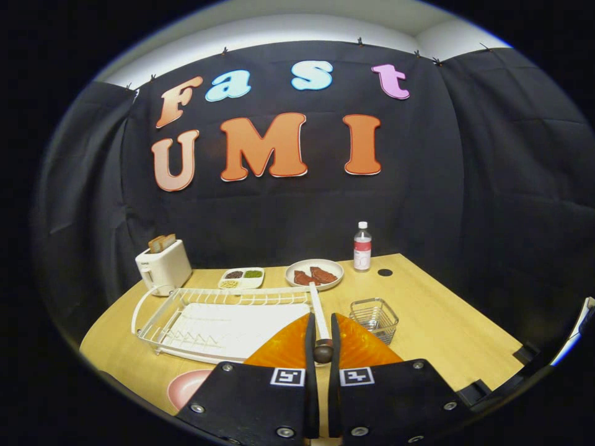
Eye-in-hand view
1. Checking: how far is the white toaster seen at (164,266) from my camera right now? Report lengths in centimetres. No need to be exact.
roughly 53 cm
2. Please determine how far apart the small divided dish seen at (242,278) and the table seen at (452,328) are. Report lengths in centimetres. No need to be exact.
roughly 62 cm
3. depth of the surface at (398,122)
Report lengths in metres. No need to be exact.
roughly 0.69 m
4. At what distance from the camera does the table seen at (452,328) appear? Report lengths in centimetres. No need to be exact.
roughly 27 cm
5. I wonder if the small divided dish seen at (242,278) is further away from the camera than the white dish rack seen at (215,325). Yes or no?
yes
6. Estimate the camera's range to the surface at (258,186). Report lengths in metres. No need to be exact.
roughly 0.76 m
